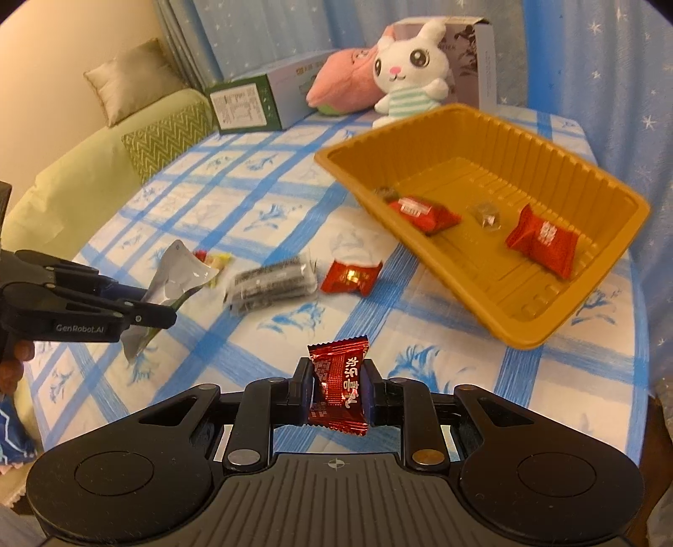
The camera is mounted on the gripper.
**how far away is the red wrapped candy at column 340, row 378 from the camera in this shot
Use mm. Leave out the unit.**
137

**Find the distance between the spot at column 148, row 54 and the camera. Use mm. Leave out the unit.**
1057

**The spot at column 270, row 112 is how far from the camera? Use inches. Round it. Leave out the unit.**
21

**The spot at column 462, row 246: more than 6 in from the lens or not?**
yes

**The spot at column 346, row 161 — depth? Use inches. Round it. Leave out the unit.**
12

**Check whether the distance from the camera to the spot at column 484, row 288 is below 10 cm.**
no

